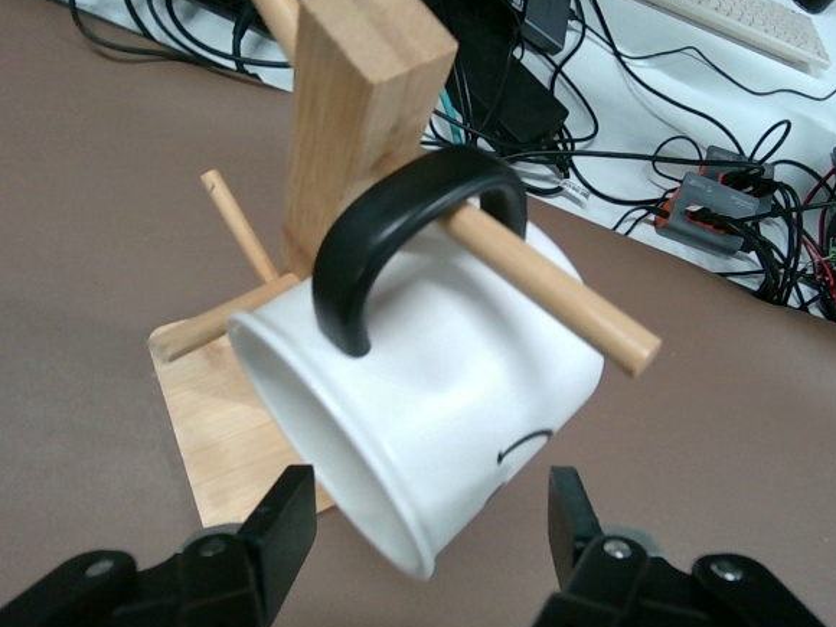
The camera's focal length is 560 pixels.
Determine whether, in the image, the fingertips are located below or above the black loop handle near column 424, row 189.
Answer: Below.
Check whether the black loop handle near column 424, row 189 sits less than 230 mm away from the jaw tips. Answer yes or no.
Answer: Yes.
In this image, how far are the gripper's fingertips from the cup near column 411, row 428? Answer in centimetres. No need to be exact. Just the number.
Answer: 4
